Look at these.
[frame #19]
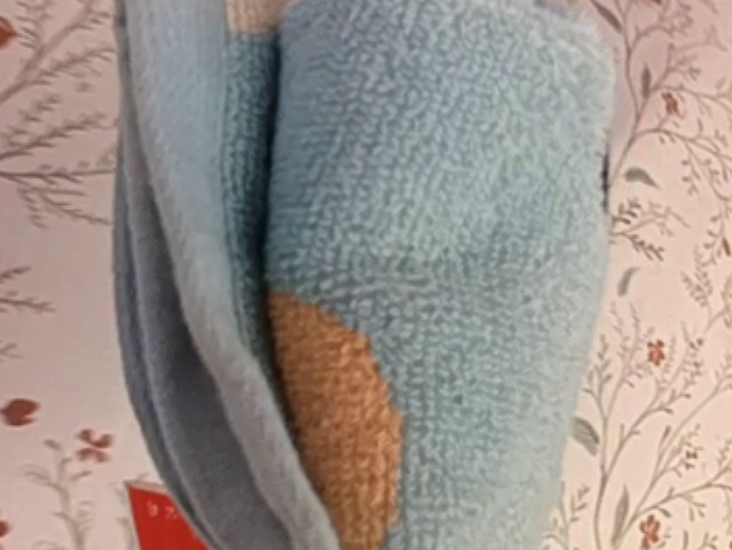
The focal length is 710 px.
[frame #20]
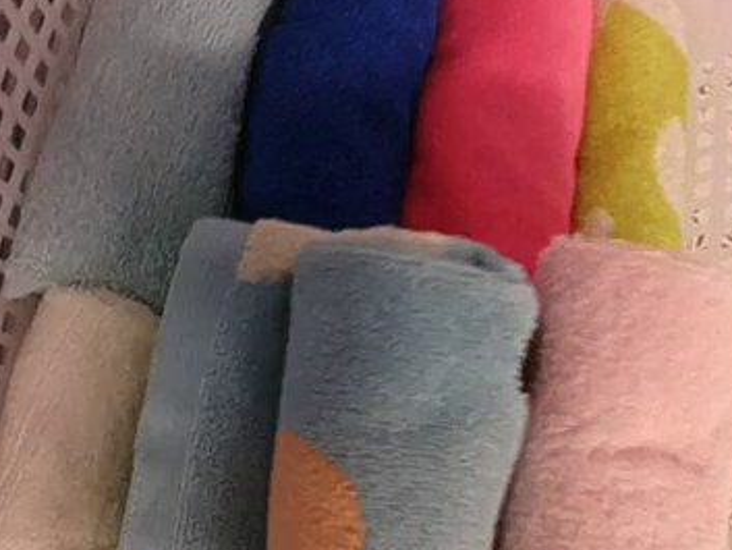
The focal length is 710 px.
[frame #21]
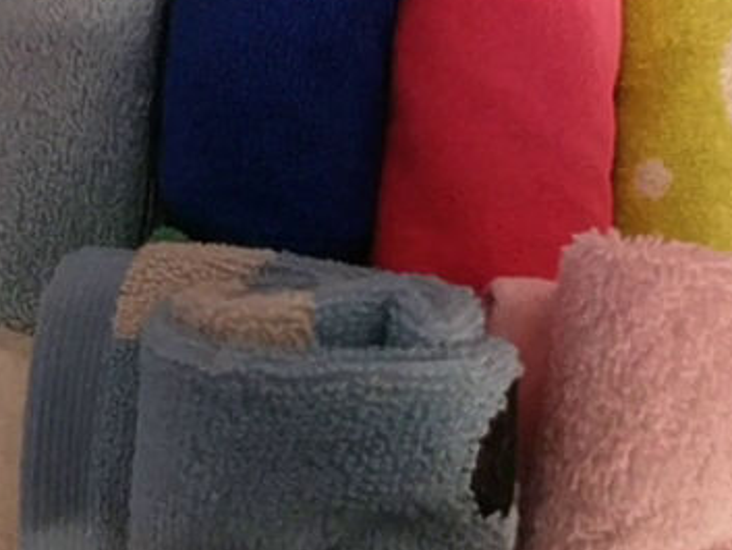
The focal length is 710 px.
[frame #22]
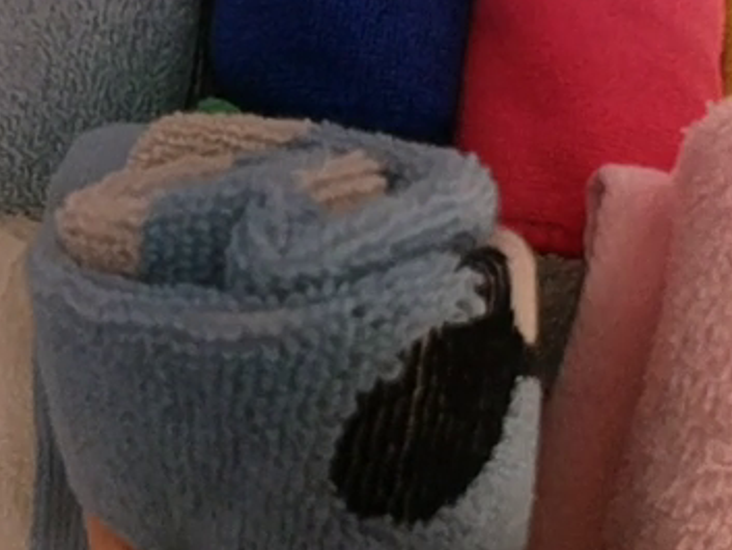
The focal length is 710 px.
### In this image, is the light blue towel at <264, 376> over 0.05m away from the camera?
Yes.

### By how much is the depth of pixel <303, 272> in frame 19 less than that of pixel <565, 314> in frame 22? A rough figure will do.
0.05m.

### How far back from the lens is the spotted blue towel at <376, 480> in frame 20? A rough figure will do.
0.14m.

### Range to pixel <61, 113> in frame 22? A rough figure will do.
0.12m.

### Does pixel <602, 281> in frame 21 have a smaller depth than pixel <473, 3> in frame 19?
No.

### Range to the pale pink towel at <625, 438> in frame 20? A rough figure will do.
0.15m.

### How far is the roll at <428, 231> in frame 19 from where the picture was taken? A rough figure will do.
0.07m.

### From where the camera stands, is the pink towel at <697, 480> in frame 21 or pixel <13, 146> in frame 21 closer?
The pink towel at <697, 480> in frame 21.

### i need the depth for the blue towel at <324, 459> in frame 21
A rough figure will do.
0.08m.

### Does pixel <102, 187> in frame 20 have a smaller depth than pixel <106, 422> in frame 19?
Yes.

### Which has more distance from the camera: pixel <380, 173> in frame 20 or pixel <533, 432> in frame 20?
Pixel <380, 173> in frame 20.

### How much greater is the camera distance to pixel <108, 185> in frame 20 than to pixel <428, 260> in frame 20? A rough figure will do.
0.04m.

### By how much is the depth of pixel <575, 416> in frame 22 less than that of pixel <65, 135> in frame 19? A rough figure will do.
0.12m.

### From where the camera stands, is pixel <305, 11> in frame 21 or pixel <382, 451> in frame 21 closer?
Pixel <382, 451> in frame 21.

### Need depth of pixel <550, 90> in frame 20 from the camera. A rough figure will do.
0.22m.

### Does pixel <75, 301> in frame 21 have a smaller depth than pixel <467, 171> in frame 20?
Yes.

